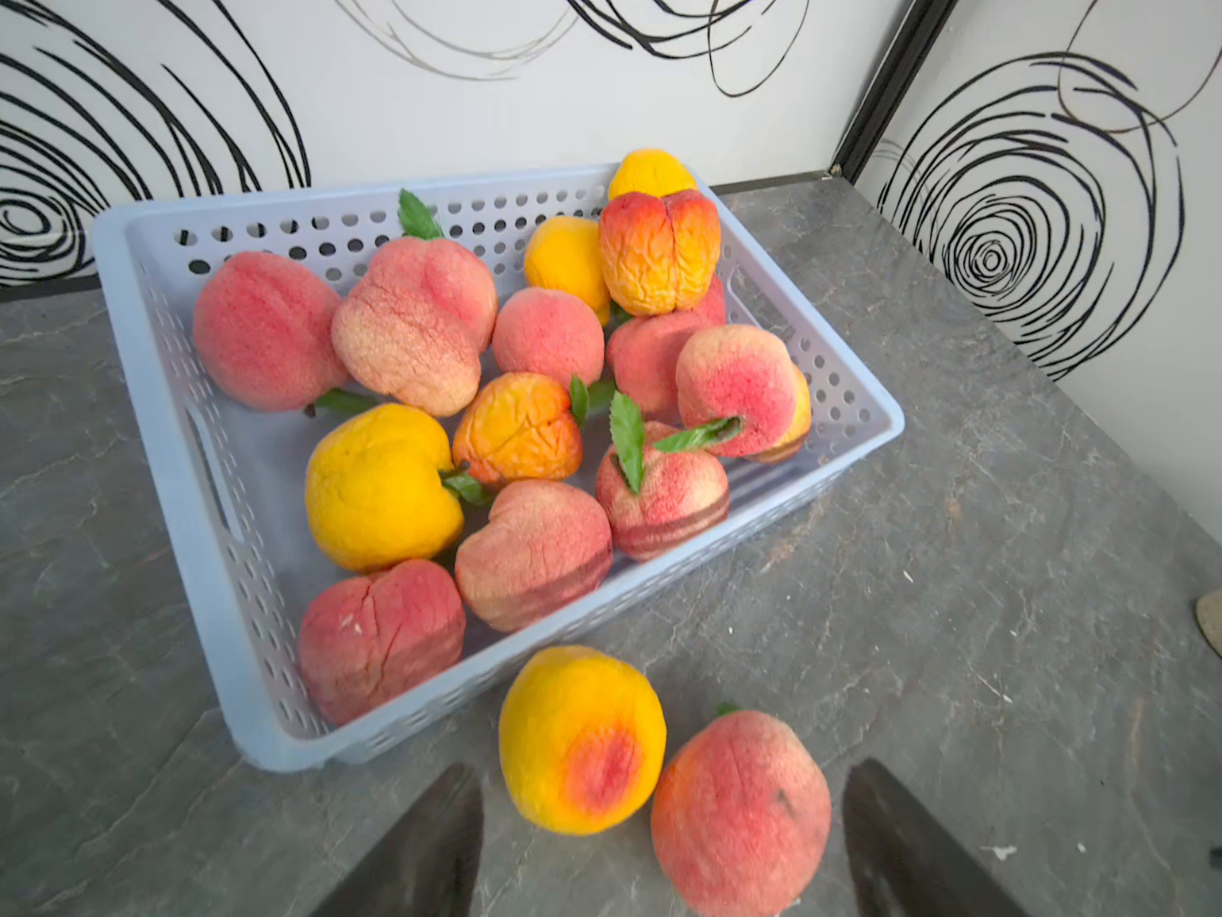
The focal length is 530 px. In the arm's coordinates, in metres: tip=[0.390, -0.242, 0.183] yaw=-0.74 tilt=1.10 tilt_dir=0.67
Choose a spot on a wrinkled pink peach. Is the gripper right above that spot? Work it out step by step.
Wrinkled pink peach: pixel (266, 306)
Spot straight below the gripper: (556, 831)
Offset right in the picture ≈ -0.162 m
Offset up in the picture ≈ 0.195 m
Picture right, in the arm's axes = (cos(yaw), sin(yaw)) = (cos(-0.74), sin(-0.74)) = (0.738, -0.674)
Picture up, in the arm's axes = (-sin(yaw), cos(yaw)) = (0.674, 0.738)
Move = offset right × picture right + offset up × picture up = -0.162 × (0.738, -0.674) + 0.195 × (0.674, 0.738) = (0.012, 0.253) m
Target = tip + move = (0.390, -0.242) + (0.012, 0.253) = (0.402, 0.011) m
Distance to move = √(0.012² + 0.253²) = 0.253 m
Lined up (within 0.02 m)? 0.253 ≥ 0.02, so no
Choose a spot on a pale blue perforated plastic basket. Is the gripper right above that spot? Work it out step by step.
Pale blue perforated plastic basket: pixel (493, 216)
Spot straight below the gripper: (556, 831)
Offset right in the picture ≈ -0.078 m
Offset up in the picture ≈ 0.315 m
Picture right, in the arm's axes = (cos(yaw), sin(yaw)) = (cos(-0.74), sin(-0.74)) = (0.738, -0.674)
Picture up, in the arm's axes = (-sin(yaw), cos(yaw)) = (0.674, 0.738)
Move = offset right × picture right + offset up × picture up = -0.078 × (0.738, -0.674) + 0.315 × (0.674, 0.738) = (0.155, 0.285) m
Target = tip + move = (0.390, -0.242) + (0.155, 0.285) = (0.545, 0.043) m
Distance to move = √(0.155² + 0.285²) = 0.324 m
Lined up (within 0.02 m)? 0.324 ≥ 0.02, so no
